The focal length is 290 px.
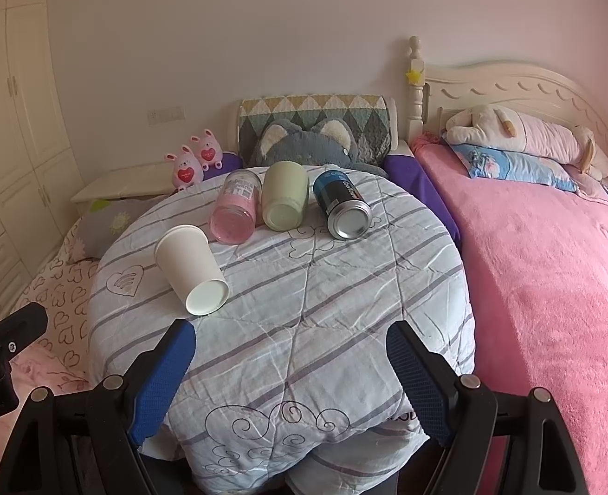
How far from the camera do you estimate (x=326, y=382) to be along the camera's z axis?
230mm

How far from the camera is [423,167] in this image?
3.454ft

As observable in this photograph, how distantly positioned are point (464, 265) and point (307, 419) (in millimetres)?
621

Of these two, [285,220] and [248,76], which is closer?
[285,220]

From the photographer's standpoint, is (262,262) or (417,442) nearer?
(417,442)

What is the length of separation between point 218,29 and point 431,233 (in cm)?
138.3

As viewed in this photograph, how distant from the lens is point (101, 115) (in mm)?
1382

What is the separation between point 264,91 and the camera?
4.145ft

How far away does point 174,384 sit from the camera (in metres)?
0.09

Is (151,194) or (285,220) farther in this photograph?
(151,194)

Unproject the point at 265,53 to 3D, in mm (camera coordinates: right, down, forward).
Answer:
(-173, -929, 1138)

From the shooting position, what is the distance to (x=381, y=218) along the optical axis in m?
0.44

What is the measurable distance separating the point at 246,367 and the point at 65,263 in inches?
56.34

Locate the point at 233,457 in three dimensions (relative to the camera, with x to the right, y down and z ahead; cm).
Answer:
(-6.7, 20.8, 22.1)

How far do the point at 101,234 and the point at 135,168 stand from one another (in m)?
0.69

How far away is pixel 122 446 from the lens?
0.146 ft

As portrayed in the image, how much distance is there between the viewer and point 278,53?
1132 mm
